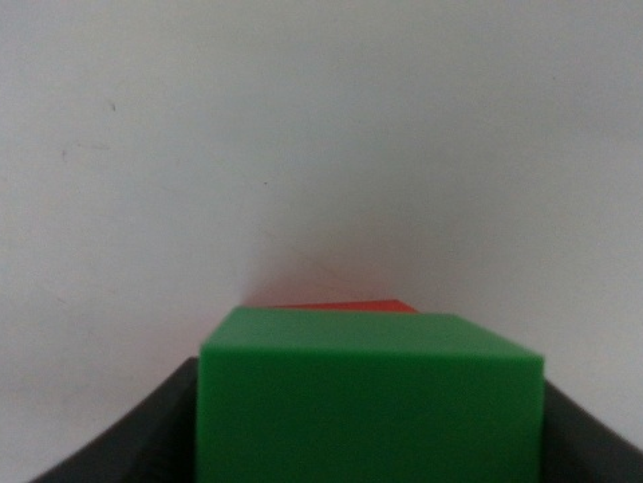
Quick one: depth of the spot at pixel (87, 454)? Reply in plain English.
In camera coordinates, the spot at pixel (87, 454) has a depth of 3.2 in.
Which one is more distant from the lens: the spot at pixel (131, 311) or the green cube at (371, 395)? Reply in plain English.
When the spot at pixel (131, 311) and the green cube at (371, 395) are compared by camera distance, the farther is the spot at pixel (131, 311).
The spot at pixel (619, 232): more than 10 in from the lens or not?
No
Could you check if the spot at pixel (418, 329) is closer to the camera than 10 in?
Yes
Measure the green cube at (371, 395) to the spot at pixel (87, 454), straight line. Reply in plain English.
The real-world distance between the green cube at (371, 395) and the spot at pixel (87, 454) is approximately 1.6 in.
